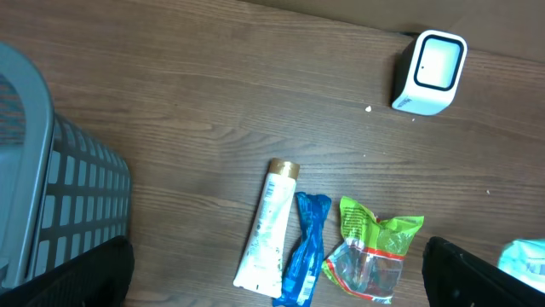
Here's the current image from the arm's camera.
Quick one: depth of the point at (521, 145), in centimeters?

53.2 cm.

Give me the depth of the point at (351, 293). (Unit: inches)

16.9 in.

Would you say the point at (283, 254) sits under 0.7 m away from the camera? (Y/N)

Y.

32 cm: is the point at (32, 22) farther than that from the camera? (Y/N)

Y.

